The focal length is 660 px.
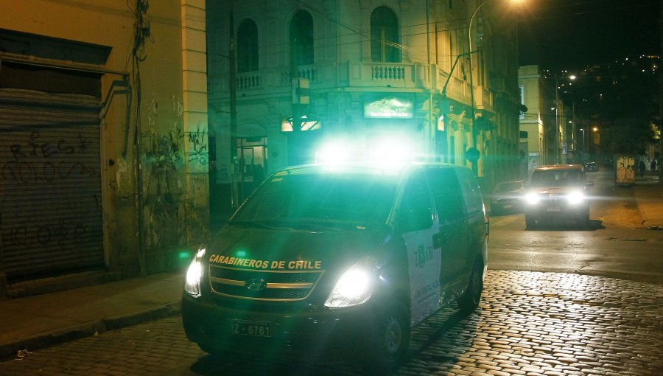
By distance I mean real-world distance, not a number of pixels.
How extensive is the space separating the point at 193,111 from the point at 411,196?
276 inches

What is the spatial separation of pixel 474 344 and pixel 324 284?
2378mm

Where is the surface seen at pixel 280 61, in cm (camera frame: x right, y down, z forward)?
(-216, -533, 2786)

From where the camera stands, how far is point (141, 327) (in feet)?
26.9

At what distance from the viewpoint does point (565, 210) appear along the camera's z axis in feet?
64.4

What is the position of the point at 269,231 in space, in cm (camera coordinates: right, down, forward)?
(-58, 40, 617)

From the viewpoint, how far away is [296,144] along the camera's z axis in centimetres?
2722

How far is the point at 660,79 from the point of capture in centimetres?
4669

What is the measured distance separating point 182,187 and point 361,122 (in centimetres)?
1505

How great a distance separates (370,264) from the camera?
18.3ft

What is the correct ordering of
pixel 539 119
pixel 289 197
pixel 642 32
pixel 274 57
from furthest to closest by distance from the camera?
pixel 539 119
pixel 642 32
pixel 274 57
pixel 289 197

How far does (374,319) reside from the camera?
215 inches

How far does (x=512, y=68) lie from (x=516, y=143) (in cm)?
662

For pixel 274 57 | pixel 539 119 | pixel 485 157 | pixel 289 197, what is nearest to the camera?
pixel 289 197

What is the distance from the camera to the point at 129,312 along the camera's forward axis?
8461 millimetres

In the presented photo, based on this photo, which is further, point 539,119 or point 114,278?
point 539,119

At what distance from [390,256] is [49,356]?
3822mm

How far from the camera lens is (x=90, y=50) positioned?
11055mm

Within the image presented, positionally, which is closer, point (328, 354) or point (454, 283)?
point (328, 354)

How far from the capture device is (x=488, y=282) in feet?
35.3

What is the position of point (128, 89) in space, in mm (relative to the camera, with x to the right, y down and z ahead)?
(-3499, -1695, 11391)

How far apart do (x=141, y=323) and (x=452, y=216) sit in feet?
13.6

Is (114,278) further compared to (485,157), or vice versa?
(485,157)
